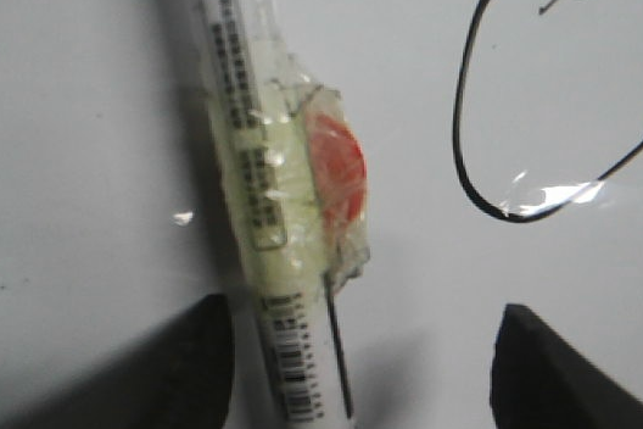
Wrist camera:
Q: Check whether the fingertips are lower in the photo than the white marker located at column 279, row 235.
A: Yes
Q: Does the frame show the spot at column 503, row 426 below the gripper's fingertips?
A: Yes
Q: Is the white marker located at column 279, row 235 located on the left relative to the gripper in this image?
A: Yes
